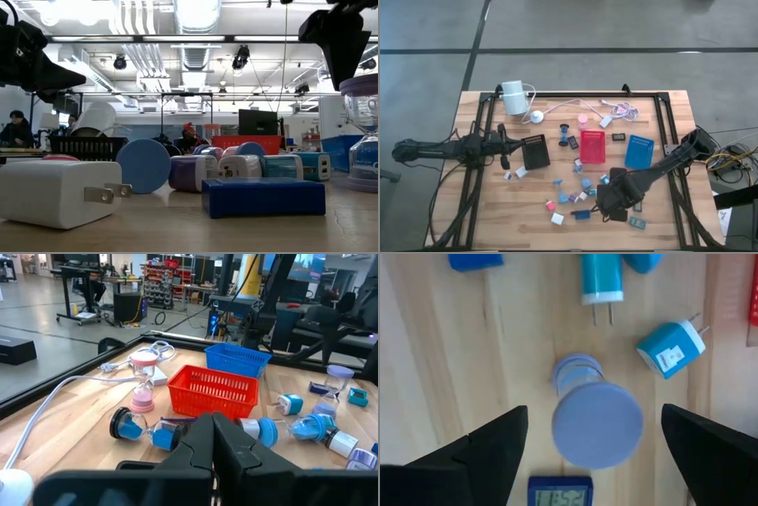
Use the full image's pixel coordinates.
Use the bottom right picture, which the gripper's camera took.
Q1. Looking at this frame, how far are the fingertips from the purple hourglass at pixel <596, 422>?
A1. Looks like 0.3 centimetres.

